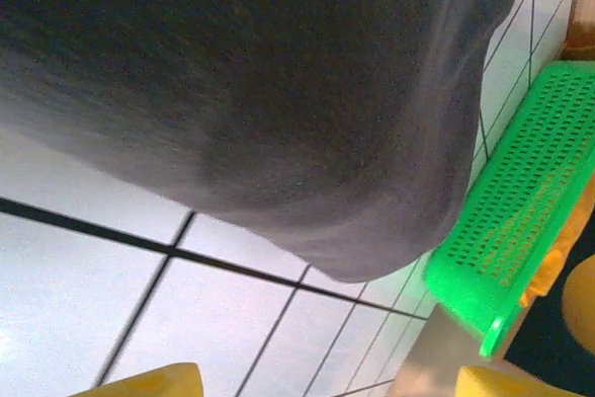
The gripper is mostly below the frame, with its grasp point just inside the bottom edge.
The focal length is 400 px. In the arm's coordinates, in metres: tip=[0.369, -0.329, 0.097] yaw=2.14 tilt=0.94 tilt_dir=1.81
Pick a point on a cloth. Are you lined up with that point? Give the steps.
Cloth: pixel (307, 117)
Going straight down, the gripper lands at: (128, 237)
Error right in the picture ≈ 0.026 m
Error up in the picture ≈ 0.048 m
Picture right, in the arm's axes = (cos(yaw), sin(yaw)) = (cos(2.14), sin(2.14)) = (-0.539, 0.842)
Picture up, in the arm's axes = (-sin(yaw), cos(yaw)) = (-0.842, -0.539)
Move = error right × picture right + error up × picture up = 0.026 × (-0.539, 0.842) + 0.048 × (-0.842, -0.539) = (-0.054, -0.004) m
Goal = tip + move = (0.369, -0.329) + (-0.054, -0.004) = (0.315, -0.333) m
Distance to move = √((-0.054)² + (-0.004)²) = 0.054 m
Lined up (within 0.02 m)? 0.054 ≥ 0.02, so no
